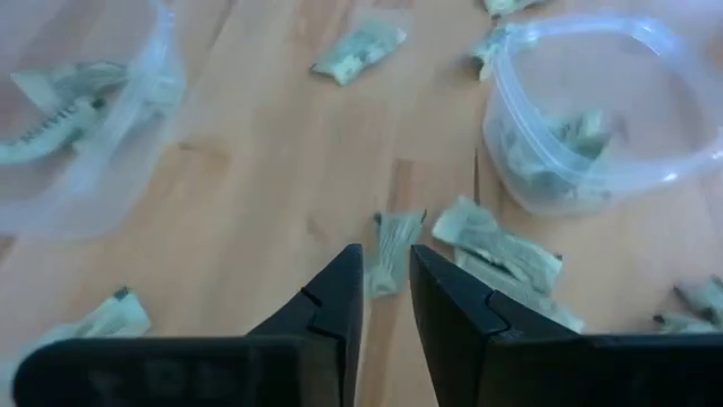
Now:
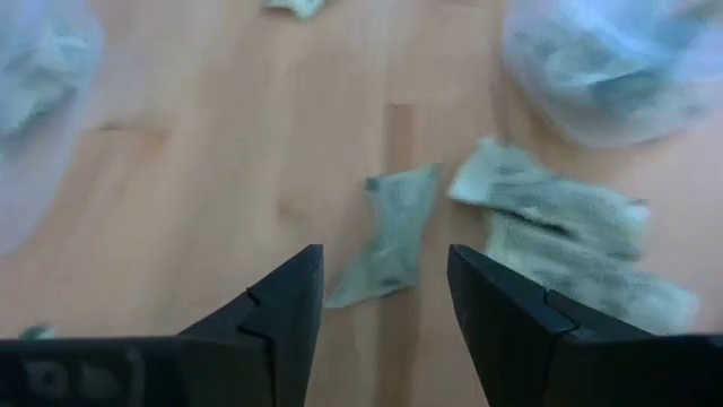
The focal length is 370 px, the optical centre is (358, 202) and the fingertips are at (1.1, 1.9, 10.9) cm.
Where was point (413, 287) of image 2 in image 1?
[397, 294]
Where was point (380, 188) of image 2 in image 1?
[382, 221]
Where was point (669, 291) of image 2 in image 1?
[568, 317]
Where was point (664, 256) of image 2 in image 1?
[569, 295]
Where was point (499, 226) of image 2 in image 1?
[462, 260]
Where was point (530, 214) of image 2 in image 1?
[484, 254]
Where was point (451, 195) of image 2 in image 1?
[432, 233]
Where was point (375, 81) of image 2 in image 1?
[387, 141]
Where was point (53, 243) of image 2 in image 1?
[137, 230]
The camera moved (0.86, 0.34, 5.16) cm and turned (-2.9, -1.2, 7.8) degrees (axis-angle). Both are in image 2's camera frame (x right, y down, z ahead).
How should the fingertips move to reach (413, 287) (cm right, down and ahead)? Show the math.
Same point in image 1: (397, 294)
Lens distortion: small
Without the rotation = (397, 294) rotated by (2.9, 1.2, -7.8) degrees = (415, 268)
Parallax in y = 268 − 287 = -19 px
Pixels from centre = 268 − 202 = 66 px
Depth = (focal length × move down − pixels from centre × move ahead) / parallax = (370 × 0.34 − 66 × 5.16) / (-19) = (125.8 − 340.56) / (-19) = -214.76 / (-19) = 11.3 cm
Right of the camera = (x − centre x) × depth / focal length = (413 − 358) × 11.3 / 370 = 1.7 cm
Down from the camera = (y − centre y) × depth / focal length = (287 − 202) × 11.3 / 370 = 2.6 cm
From the fingertips = (right, down, depth) − fingertips = (1.7, 2.6, 11.3) − (1.1, 1.9, 10.9) = (0.6, 0.7, 0.4) cm
Between the fingers? yes
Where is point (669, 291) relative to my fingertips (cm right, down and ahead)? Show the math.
Same point in image 1: (568, 317)
Lens distortion: small
Without the rotation = (568, 317) rotated by (2.9, 1.2, -7.8) degrees = (588, 268)
Parallax in x = 588 − 669 = -81 px
Pixels from centre = 588 − 358 = 230 px
Depth = (focal length × move right − pixels from centre × move ahead) / parallax = (370 × 0.86 − 230 × 5.16) / (-81) = (318.2 − 1186.8) / (-81) = -868.6 / (-81) = 10.7 cm
Right of the camera = (x − centre x) × depth / focal length = (669 − 358) × 10.7 / 370 = 9.0 cm
Down from the camera = (y − centre y) × depth / focal length = (291 − 202) × 10.7 / 370 = 2.6 cm
From the fingertips = (right, down, depth) − fingertips = (9.0, 2.6, 10.7) − (1.1, 1.9, 10.9) = (7.9, 0.7, -0.2) cm
Between the fingers? no
